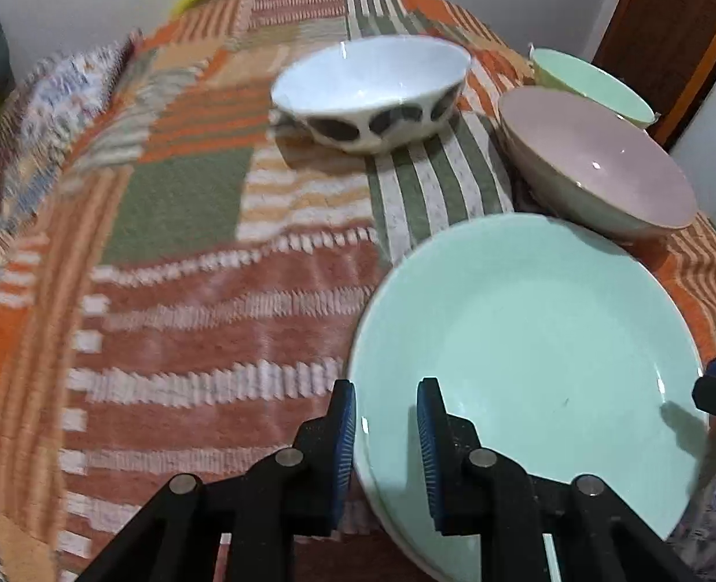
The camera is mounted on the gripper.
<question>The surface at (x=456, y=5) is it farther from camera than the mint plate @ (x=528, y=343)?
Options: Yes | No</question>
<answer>Yes</answer>
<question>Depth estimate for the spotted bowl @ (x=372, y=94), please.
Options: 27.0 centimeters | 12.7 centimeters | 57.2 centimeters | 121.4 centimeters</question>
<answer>27.0 centimeters</answer>
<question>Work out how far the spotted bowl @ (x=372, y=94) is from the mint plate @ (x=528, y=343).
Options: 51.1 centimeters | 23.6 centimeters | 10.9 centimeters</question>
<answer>23.6 centimeters</answer>
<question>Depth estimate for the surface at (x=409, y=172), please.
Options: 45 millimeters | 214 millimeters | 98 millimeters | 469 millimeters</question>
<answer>214 millimeters</answer>
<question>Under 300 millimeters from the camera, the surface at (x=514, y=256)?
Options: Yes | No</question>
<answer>Yes</answer>
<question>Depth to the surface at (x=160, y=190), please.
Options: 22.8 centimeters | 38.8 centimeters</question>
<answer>22.8 centimeters</answer>
